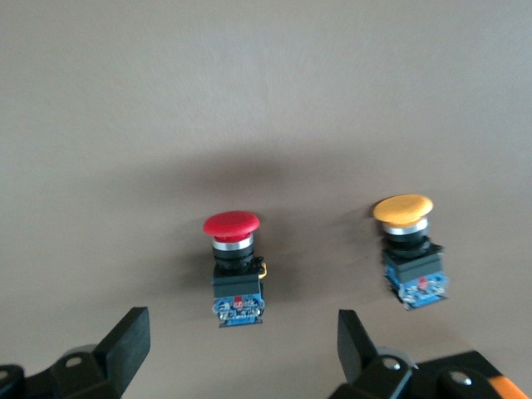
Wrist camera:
What's the gripper-frame vertical offset between the gripper's line and the alike orange-capped push button @ column 410, row 248? Report lengths in m. A rough figure will do.
0.02 m up
Compared with the jaws, is the alike orange-capped push button @ column 410, row 248 on the left or the right?
right
Along the approach direction, how far must the gripper still advance to reach the alike orange-capped push button @ column 410, row 248? Report lengths in m. A rough figure will do.
roughly 0.07 m
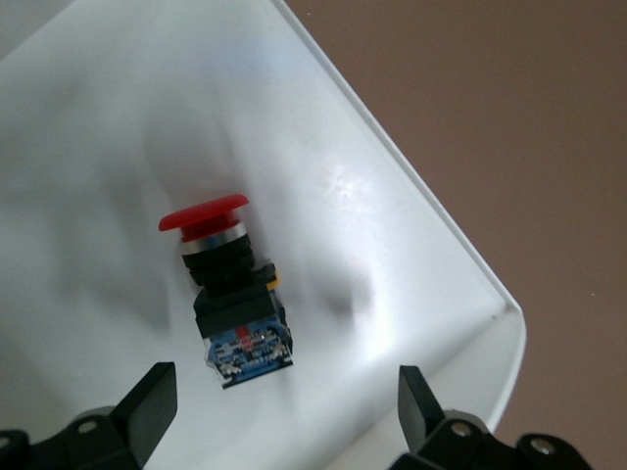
What's the gripper-frame vertical offset between the gripper's line and the button @ column 226, row 294? Report lengths in m. A rough figure will do.
0.04 m up
Compared with the jaws, is the button @ column 226, row 294 on the left or the right?
left
